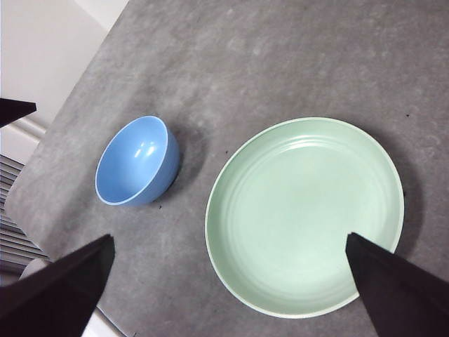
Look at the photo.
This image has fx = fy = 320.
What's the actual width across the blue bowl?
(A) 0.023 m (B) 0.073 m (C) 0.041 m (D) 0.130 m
(D) 0.130 m
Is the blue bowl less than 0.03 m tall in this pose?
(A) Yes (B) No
(B) No
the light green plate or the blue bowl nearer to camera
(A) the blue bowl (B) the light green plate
(B) the light green plate
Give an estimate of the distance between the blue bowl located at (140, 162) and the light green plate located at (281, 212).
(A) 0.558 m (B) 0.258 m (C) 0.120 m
(B) 0.258 m
